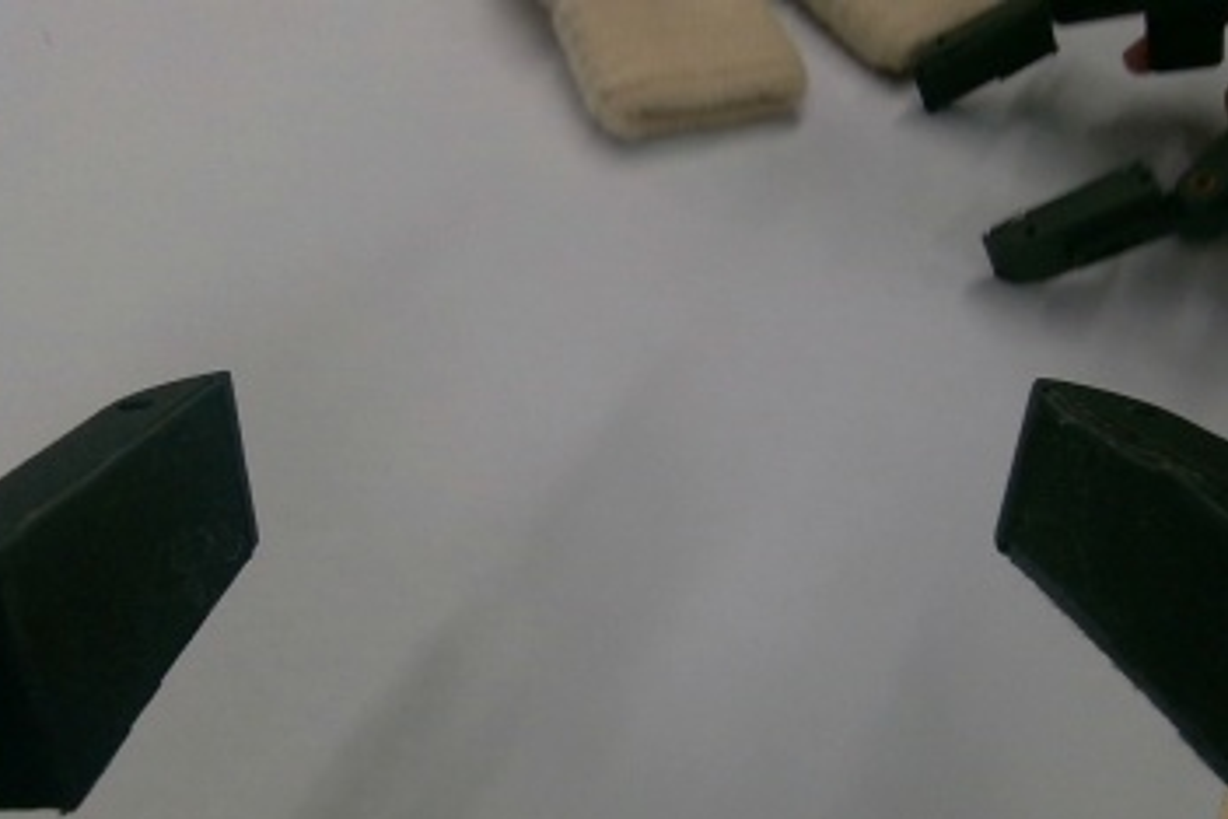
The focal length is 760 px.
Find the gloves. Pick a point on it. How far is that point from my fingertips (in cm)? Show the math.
Where the fingertips would meet: at (646, 463), depth ≈ 11.2 cm
Gloves: at (676, 57), depth ≈ 22.5 cm
Ahead = object depth − fingertip depth = 22.5 − 11.2 = 11.3 cm
Right of the fingertips ≈ 2.0 cm
Down from the fingertips ≈ -11.4 cm
Distance = √(ahead² + right² + down²) = √(11.3² + 2.0² + (-11.4)²) = 16.2 cm
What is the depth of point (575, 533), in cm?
17.1
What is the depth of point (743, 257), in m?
0.21
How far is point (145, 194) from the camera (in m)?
0.21
